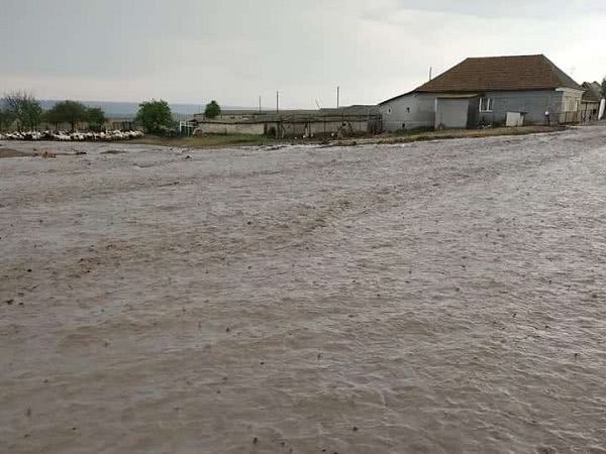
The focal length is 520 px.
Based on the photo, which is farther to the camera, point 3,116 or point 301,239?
point 3,116

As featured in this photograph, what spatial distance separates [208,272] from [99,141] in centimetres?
4811

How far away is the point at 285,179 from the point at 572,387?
13.9 metres

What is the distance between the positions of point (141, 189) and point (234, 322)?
1084cm

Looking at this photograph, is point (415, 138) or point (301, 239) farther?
point (415, 138)

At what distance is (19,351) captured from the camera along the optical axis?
195 inches

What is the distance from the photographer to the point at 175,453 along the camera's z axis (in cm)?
351

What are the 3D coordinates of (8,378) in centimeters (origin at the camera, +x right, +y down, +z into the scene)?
(-251, 130, 443)

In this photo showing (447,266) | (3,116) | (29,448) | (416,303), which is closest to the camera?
(29,448)

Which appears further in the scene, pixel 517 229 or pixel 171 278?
pixel 517 229

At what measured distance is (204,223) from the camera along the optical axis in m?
10.5

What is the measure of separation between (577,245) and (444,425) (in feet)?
20.7

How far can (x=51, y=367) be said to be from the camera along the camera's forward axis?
4648 mm

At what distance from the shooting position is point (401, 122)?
47.6 m

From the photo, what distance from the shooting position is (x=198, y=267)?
7570mm

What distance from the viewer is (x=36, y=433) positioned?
3719mm

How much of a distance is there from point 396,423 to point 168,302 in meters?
3.34

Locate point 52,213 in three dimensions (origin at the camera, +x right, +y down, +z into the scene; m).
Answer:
(-5.66, -0.31, 11.70)

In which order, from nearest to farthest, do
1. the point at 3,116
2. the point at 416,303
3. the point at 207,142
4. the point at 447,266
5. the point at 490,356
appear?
the point at 490,356 → the point at 416,303 → the point at 447,266 → the point at 207,142 → the point at 3,116

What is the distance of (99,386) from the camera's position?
434 cm

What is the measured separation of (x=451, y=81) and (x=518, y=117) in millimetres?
7296

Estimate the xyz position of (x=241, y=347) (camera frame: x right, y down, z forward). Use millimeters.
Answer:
(-601, 1186, 5098)

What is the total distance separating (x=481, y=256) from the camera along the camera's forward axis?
8.17 meters
